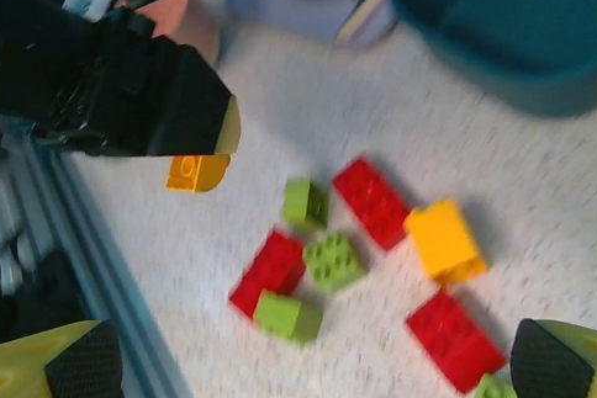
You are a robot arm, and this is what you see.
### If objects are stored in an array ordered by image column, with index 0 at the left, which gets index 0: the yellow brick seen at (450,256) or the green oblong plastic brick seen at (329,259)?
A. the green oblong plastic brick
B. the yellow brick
A. the green oblong plastic brick

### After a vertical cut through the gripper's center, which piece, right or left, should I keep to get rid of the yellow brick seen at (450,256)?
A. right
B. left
B. left

